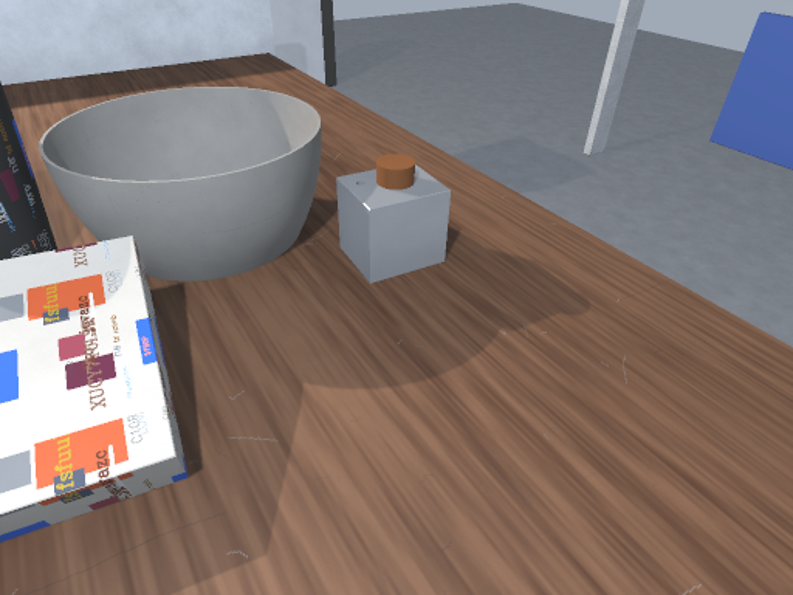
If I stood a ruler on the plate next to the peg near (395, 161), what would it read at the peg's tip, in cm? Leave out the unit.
1.5
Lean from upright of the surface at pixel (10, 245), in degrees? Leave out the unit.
5
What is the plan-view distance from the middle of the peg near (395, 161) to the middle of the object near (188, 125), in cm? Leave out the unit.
15.1
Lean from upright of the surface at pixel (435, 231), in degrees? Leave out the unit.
0
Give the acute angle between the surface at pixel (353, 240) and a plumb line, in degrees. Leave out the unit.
0
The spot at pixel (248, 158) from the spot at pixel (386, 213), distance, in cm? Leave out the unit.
19.4
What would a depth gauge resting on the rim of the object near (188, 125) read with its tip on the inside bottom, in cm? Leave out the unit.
8.2
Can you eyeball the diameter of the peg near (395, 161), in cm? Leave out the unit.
2.7
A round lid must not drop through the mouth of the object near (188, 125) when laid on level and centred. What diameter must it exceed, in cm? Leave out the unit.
18.3
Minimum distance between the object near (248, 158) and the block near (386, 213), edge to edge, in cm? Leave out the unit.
1.7
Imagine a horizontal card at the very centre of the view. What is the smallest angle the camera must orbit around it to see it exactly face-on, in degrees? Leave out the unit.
52
